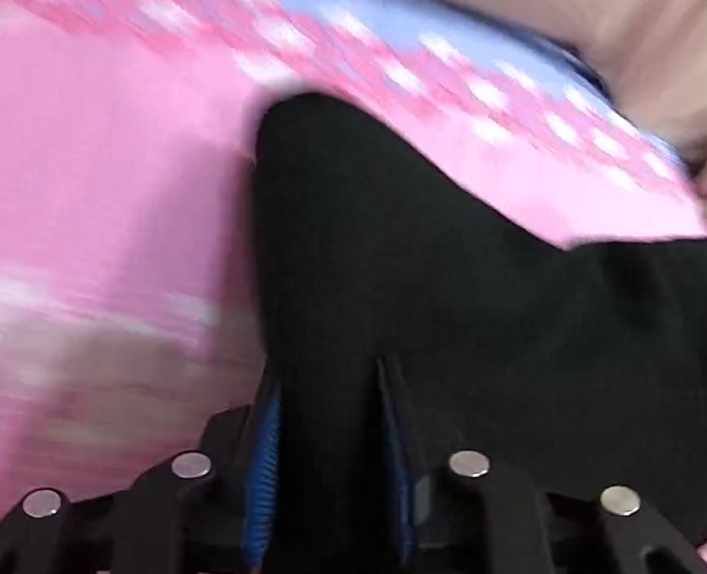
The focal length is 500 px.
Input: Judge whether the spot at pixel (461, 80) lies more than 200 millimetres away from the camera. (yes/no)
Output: Yes
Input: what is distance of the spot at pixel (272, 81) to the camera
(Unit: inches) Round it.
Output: 12
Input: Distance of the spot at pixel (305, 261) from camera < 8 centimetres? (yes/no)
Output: No
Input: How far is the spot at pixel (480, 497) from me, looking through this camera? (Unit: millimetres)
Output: 73
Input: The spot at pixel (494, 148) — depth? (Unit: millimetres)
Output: 368
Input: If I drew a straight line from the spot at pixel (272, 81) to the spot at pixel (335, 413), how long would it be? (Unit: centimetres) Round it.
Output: 24
